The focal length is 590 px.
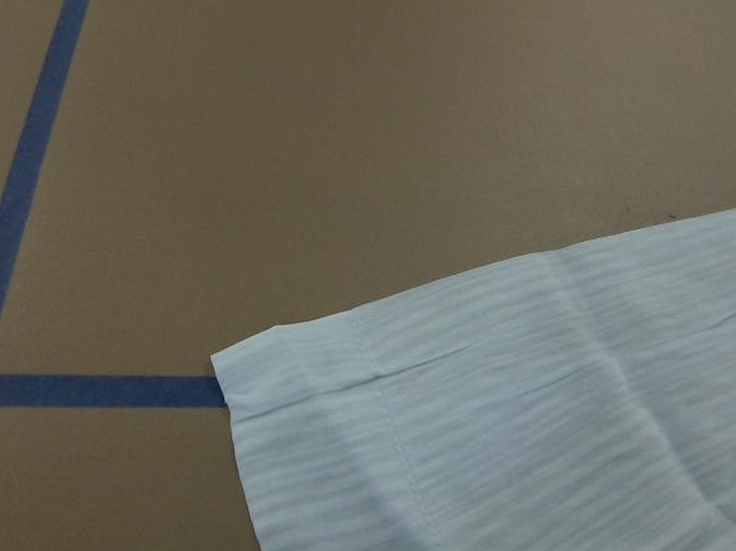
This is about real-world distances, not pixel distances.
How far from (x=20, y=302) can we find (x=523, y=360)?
166mm

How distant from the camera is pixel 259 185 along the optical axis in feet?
0.736

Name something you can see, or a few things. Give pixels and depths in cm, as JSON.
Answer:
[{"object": "cuff", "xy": [470, 446], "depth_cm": 18.4}]

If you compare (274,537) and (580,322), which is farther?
(580,322)

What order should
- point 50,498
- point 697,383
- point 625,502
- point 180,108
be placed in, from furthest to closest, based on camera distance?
point 180,108
point 697,383
point 625,502
point 50,498

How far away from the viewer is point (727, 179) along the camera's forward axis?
272 mm

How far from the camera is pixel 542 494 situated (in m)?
0.180

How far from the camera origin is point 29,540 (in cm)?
15.3

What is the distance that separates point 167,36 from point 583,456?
0.235 meters

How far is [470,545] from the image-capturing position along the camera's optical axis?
0.554 feet

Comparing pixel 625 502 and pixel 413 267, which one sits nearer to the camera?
pixel 625 502

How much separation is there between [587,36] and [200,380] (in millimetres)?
262

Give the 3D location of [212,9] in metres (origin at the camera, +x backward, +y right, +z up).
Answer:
(-0.269, -0.071, 0.121)

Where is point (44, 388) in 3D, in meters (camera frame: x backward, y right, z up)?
(-0.173, -0.095, -0.033)

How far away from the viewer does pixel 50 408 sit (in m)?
0.170

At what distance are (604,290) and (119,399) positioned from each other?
175mm

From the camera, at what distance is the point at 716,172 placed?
0.895 ft

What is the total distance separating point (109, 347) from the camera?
183mm
